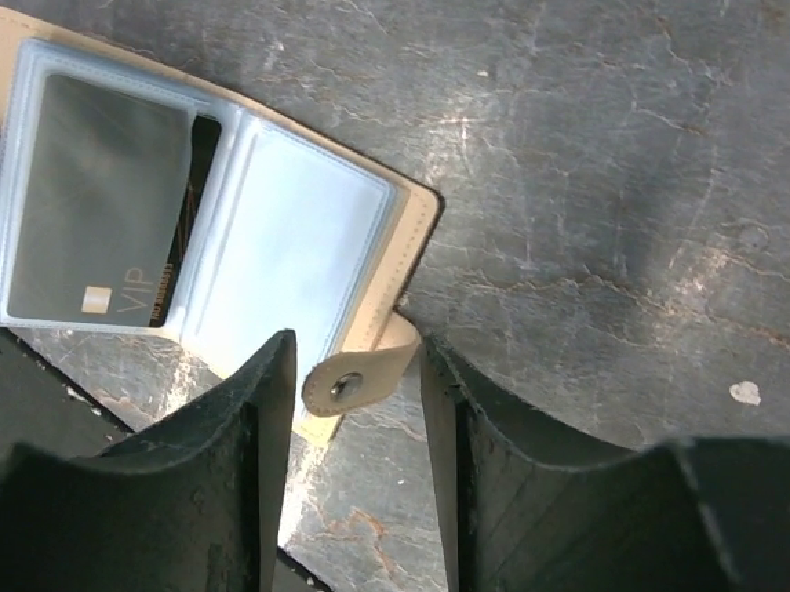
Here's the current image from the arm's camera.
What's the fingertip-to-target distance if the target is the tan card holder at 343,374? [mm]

10 mm

